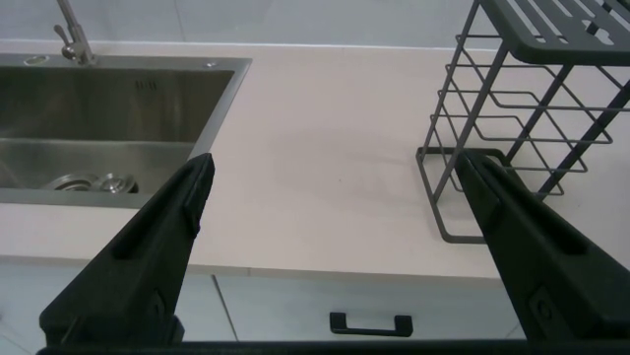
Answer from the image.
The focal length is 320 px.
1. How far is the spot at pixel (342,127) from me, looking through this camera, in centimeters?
It's roughly 47.2 cm from the lens.
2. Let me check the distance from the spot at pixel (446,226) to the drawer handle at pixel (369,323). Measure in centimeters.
I get 14.6 cm.
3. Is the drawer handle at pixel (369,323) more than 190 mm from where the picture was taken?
Yes.
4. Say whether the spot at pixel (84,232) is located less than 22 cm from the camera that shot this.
No.
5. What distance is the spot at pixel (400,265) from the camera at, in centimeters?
It's 30.2 cm away.
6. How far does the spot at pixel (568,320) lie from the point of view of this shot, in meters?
Roughly 0.072 m from the viewpoint.
